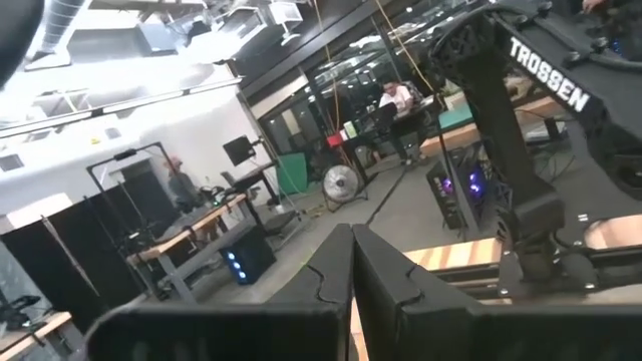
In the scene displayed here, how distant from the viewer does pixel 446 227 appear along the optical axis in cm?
267.1

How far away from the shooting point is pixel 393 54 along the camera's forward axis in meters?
4.314

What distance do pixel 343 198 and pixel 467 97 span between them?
4049mm

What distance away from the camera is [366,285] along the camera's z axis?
83 mm

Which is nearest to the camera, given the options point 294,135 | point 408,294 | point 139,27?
point 408,294

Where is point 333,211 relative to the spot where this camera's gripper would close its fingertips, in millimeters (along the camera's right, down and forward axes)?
(134, 361, 4421)

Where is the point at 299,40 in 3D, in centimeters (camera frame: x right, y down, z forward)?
(-33.8, -204.4, 462.3)

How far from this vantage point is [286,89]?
4918 millimetres

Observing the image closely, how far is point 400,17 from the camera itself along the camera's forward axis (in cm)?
415.7

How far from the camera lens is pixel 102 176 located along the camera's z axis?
3612mm

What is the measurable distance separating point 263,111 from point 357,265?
5.270 meters

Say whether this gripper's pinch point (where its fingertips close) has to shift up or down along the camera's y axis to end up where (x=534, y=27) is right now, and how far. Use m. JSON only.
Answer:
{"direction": "up", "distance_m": 0.170}

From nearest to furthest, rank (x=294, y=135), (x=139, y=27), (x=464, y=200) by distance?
(x=464, y=200) → (x=139, y=27) → (x=294, y=135)

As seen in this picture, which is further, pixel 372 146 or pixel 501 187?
pixel 372 146

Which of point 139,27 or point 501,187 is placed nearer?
point 501,187

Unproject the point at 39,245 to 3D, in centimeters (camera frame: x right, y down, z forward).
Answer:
(-307.2, 66.6, 348.0)

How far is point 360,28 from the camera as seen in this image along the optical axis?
14.222ft

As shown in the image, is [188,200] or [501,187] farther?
[188,200]

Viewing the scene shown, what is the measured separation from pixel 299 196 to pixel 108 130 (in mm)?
2729

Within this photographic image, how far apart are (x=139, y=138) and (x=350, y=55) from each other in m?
2.996

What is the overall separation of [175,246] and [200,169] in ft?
4.669

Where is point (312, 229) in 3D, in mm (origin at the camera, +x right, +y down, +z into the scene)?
(-140, 596, 4278)

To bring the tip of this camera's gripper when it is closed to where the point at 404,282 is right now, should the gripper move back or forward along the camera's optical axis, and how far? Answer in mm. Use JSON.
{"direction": "back", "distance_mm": 43}

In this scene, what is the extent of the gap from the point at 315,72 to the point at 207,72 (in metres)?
1.580

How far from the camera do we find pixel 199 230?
3448mm

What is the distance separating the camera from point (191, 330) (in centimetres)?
3.5

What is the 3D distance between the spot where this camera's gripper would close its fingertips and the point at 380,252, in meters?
0.028
